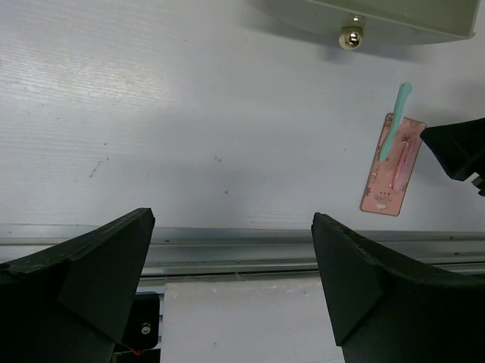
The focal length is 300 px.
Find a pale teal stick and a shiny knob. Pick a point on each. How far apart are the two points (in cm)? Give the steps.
Pale teal stick: pixel (406, 87), depth: about 38.2 cm
Shiny knob: pixel (351, 39), depth: about 27.9 cm
Difference in the image plane: about 11.0 cm
Depth difference = 38.2 - 27.9 = 10.3 cm
Straight-line distance = sqrt(difference in the image plane^2 + depth difference^2) = sqrt(11.0^2 + 10.3^2) = 15.1 cm
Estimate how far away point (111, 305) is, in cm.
10.6
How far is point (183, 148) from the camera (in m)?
0.324
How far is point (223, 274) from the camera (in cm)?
38.7
